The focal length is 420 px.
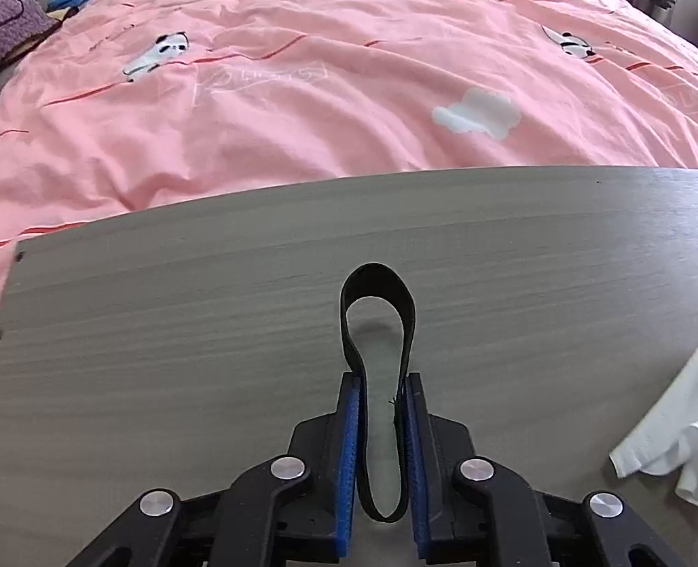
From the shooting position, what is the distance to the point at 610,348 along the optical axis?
5.70 inches

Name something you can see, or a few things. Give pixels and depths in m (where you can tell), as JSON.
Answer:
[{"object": "black band", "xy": [377, 305]}, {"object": "grey table", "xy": [580, 264], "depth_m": 0.167}]

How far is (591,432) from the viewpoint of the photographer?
5.00 inches

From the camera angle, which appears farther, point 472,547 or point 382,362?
point 382,362

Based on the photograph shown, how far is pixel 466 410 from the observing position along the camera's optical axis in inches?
5.33

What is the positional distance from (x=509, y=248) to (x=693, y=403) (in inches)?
4.00

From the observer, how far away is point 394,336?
0.499ft

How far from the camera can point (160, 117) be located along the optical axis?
375mm

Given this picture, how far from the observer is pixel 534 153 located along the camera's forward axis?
12.20 inches

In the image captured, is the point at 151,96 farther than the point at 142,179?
Yes

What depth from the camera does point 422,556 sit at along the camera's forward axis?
0.064 m

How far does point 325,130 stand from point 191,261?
0.710ft

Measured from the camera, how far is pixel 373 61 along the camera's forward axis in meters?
0.385

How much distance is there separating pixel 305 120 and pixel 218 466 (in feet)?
1.006

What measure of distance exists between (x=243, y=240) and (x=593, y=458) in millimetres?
165

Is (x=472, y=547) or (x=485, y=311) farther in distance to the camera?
(x=485, y=311)

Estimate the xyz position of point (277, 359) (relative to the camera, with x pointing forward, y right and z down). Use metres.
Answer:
(0.148, -0.026, 0.027)

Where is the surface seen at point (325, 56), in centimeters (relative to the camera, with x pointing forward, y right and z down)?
(40.3, -2.9, -24.3)
